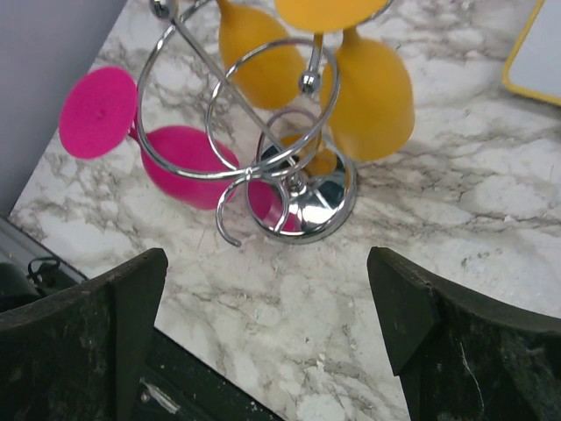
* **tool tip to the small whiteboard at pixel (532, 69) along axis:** 25.5 centimeters
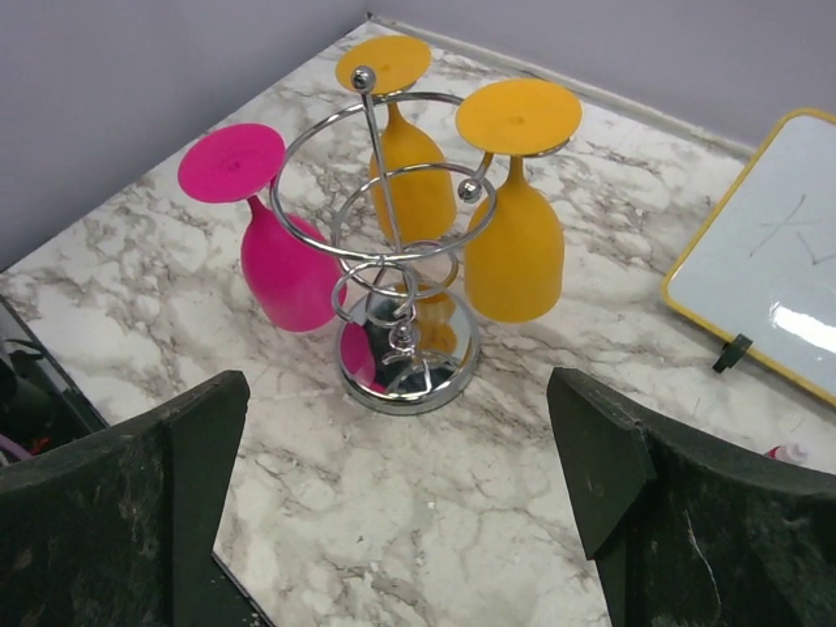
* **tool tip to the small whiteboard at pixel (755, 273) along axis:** 23.9 centimeters
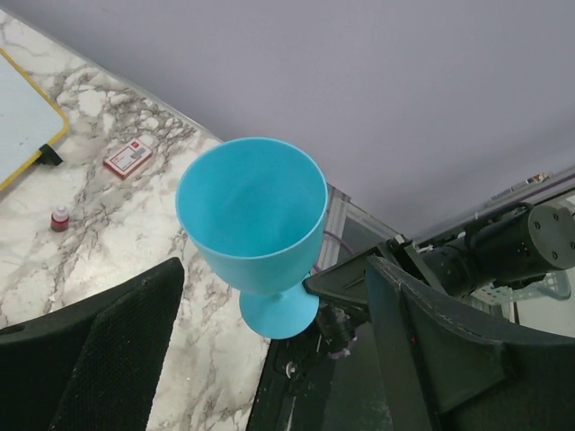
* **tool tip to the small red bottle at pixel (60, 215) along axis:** 21.2 centimeters
